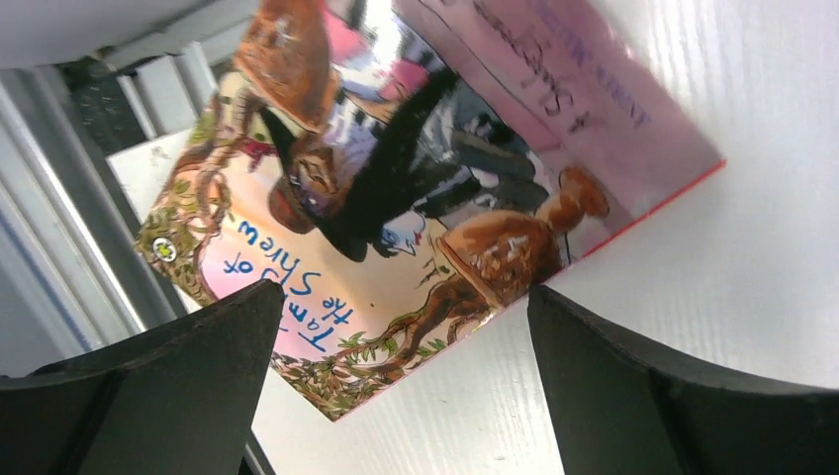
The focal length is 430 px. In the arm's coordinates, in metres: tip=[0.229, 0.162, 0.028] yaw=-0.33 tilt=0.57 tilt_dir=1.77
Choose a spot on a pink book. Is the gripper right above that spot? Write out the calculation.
Pink book: pixel (438, 141)
Going straight down, the gripper lands at: (407, 284)
Error right in the image ≈ 0.009 m
Error up in the image ≈ 0.051 m
Image right, in the arm's axes = (cos(yaw), sin(yaw)) = (cos(-0.33), sin(-0.33)) = (0.946, -0.324)
Image up, in the arm's axes = (-sin(yaw), cos(yaw)) = (0.324, 0.946)
Move = error right × image right + error up × image up = 0.009 × (0.946, -0.324) + 0.051 × (0.324, 0.946) = (0.025, 0.045) m
Target = tip + move = (0.229, 0.162) + (0.025, 0.045) = (0.254, 0.207) m
Distance to move = √(0.025² + 0.045²) = 0.051 m
Lined up (within 0.02 m)? 0.051 ≥ 0.02, so no
